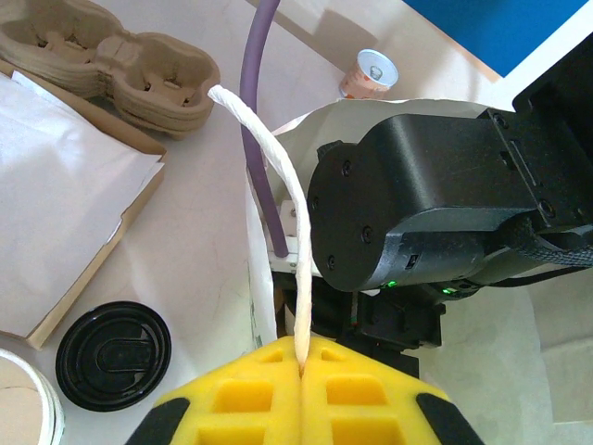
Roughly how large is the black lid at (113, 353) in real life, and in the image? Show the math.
Real span: about 8.9 cm
Endpoints: (113, 302), (113, 411)
Span in pixels = 411 - 302 = 109 px
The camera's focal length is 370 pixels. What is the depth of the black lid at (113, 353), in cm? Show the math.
Depth = focal length * real span / span in pixels = 370 * 8.9 / 109 = 30.2 cm
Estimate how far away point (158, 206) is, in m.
0.405
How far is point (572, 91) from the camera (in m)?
0.131
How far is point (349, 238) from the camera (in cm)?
13.3
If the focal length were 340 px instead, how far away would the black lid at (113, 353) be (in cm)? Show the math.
Depth = focal length * real span / span in pixels = 340 * 8.9 / 109 = 27.8 cm
